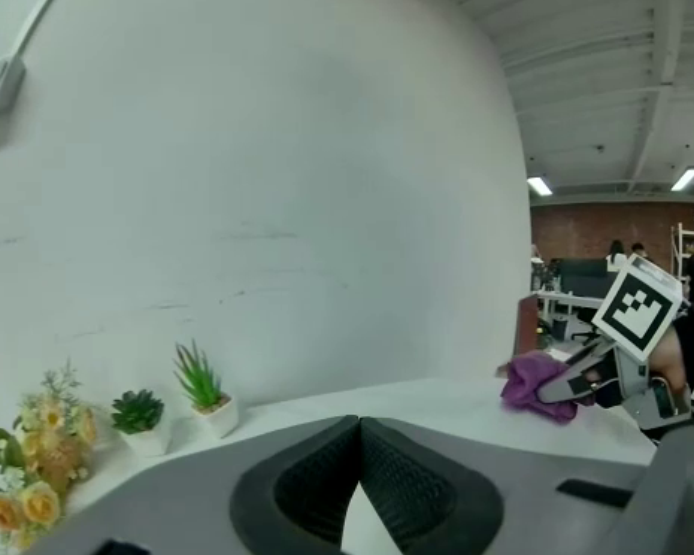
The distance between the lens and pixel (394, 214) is 49.3 cm.
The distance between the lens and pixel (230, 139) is 30.9 cm.
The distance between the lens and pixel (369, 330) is 45.7 cm.
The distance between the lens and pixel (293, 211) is 37.1 cm.
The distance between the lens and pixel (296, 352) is 37.2 cm.
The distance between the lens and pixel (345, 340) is 42.6 cm.
